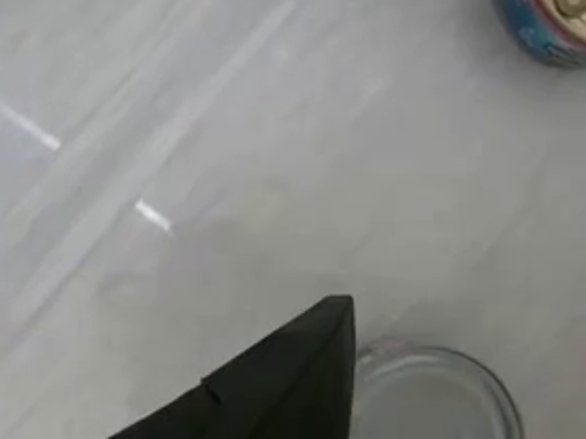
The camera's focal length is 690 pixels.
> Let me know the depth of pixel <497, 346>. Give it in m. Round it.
0.30
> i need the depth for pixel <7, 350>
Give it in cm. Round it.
28
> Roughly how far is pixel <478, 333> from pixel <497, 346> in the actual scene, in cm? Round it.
1
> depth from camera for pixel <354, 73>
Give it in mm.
299
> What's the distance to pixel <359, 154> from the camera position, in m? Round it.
0.30
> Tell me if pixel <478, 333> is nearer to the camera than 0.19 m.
No
